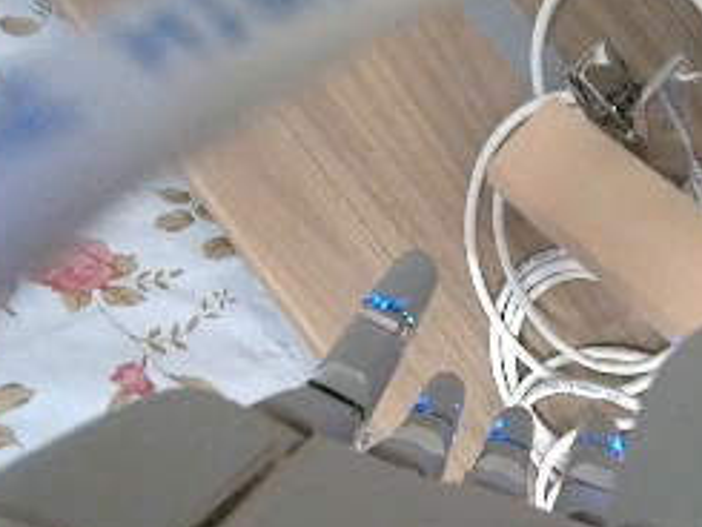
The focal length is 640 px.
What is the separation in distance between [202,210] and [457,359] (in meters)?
0.259

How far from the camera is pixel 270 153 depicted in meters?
0.427

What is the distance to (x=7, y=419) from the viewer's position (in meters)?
0.404

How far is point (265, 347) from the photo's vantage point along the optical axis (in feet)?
1.570

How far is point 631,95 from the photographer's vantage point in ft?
0.784

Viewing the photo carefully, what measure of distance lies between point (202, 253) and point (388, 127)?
0.215 metres

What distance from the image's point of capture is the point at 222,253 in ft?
1.701

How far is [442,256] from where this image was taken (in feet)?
1.126

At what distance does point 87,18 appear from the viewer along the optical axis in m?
0.540

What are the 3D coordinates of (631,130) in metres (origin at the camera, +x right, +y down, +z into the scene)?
(0.112, -0.050, 0.243)

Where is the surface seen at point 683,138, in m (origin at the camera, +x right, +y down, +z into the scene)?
(0.127, -0.046, 0.228)

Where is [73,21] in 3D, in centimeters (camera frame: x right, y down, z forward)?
(-18.8, -15.8, 55.7)

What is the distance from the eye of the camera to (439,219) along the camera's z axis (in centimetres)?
33.7

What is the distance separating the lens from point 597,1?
24.3 cm

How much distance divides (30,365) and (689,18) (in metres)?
0.391

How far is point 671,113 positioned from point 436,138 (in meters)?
0.122
